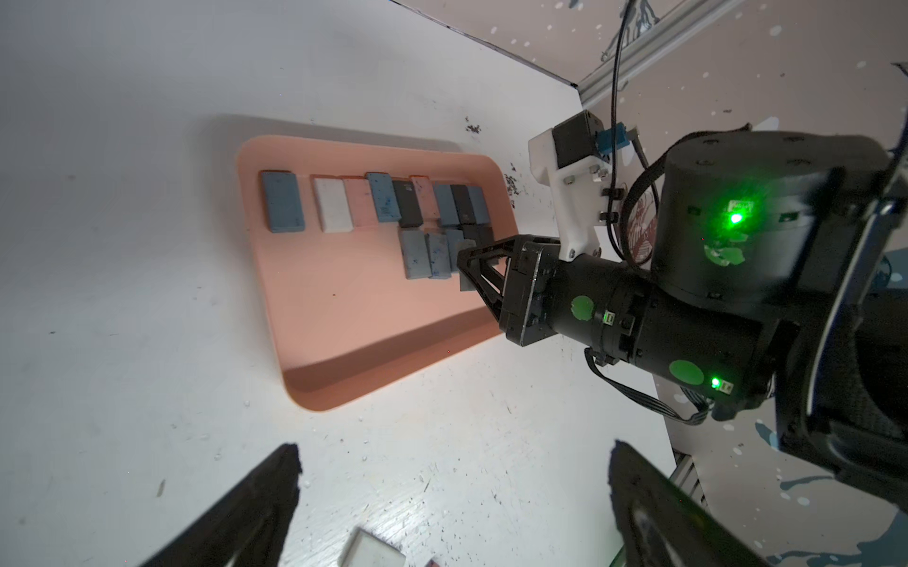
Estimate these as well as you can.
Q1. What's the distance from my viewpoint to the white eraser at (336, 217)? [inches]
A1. Roughly 10.8 inches

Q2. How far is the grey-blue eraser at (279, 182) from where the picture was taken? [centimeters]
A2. Roughly 25.3 centimeters

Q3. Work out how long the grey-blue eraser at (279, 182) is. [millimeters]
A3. Roughly 47 millimeters

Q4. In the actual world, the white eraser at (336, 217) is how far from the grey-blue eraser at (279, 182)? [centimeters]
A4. Roughly 4.9 centimeters

